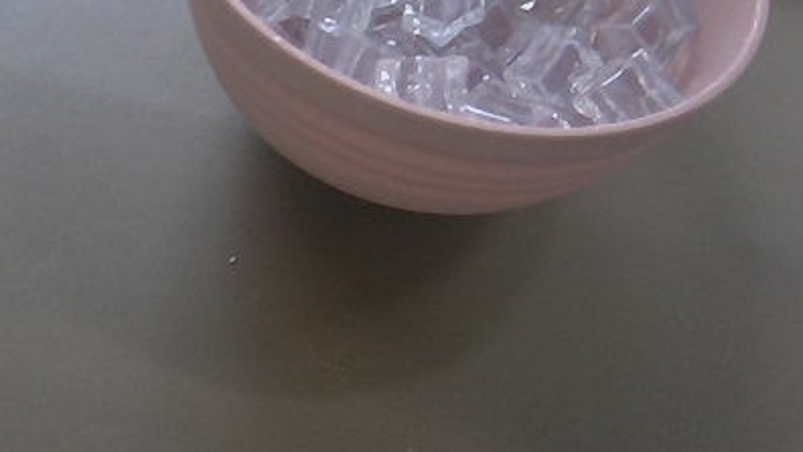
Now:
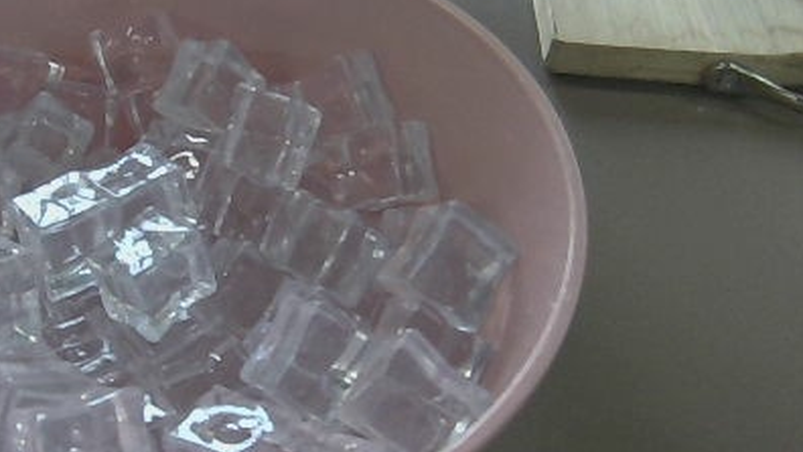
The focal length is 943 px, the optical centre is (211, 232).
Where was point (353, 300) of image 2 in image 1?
[577, 41]
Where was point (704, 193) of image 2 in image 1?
[789, 35]
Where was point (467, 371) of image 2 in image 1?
[668, 83]
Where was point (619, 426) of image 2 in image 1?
[711, 174]
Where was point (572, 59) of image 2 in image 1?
out of view
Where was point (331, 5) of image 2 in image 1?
out of view
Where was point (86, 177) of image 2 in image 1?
out of view
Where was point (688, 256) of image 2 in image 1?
[772, 75]
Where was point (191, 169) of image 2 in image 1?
out of view
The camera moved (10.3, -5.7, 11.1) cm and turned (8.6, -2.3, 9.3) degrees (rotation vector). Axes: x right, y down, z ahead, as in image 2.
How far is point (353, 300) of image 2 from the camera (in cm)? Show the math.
Same point in image 1: (577, 41)
Lens distortion: small
With the camera's turn undone = (577, 41) rotated by (-8.6, 2.3, -9.3) degrees = (588, 124)
Disparity in x = 588 - 353 = 235 px
Pixels from centre = 588 - 211 = 377 px
Depth = (focal length * move right - pixels from centre * move ahead) / disparity = (943 * 10.3 - 377 * 11.1) / 235 = (9712.9 - 4184.7) / 235 = 5528.2 / 235 = 23.5 cm
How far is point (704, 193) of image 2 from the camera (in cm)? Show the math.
Same point in image 1: (789, 35)
Lens distortion: small
With the camera's turn undone = (789, 35) rotated by (-8.6, 2.3, -9.3) degrees = (797, 83)
Disparity in y = 83 - 193 = -110 px
Pixels from centre = 83 - 232 = -149 px
Depth = (focal length * move down - pixels from centre * move ahead) / disparity = (943 * (-5.7) - (-149) * 11.1) / (-110) = (-5375.1 - (-1653.9)) / (-110) = -3721.2 / (-110) = 33.8 cm
